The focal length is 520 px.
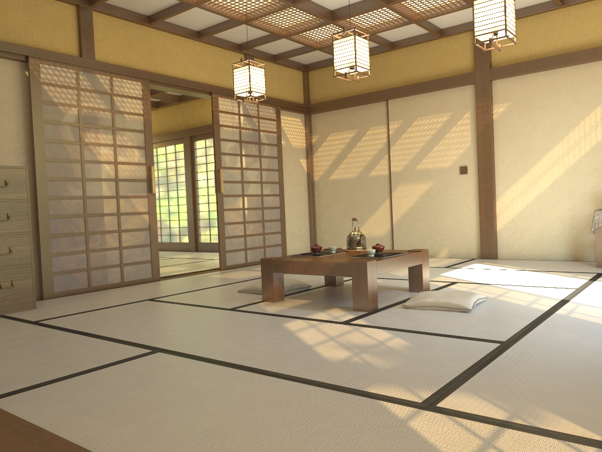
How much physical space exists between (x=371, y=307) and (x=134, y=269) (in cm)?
307

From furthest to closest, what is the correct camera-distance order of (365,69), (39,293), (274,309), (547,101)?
(547,101) → (39,293) → (365,69) → (274,309)

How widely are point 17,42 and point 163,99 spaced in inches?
197

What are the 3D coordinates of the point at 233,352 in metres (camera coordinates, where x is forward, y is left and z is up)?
(2.74, 0.36, -0.66)

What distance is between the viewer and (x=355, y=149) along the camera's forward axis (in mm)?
7815

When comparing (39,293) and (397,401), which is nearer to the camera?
(397,401)

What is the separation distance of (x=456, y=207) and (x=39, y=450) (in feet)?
20.3

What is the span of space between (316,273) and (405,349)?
133 centimetres

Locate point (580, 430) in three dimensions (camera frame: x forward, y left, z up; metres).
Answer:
(1.64, -0.88, -0.64)

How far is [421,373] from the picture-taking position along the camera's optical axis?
89.1 inches

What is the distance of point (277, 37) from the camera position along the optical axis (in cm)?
661

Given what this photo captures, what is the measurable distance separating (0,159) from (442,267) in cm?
461

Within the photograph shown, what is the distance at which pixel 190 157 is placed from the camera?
1004cm

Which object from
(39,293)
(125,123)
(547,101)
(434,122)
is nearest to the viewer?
(39,293)

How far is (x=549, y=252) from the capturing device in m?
6.19

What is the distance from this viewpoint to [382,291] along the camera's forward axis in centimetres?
448

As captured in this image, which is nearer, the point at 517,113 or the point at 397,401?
the point at 397,401

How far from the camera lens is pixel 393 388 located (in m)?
2.10

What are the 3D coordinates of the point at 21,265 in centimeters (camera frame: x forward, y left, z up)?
(428, 229, -33)

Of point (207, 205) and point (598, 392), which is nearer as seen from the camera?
point (598, 392)

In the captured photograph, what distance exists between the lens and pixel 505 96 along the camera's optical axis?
641cm

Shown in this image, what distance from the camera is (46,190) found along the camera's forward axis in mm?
4923

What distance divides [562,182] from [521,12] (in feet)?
6.78
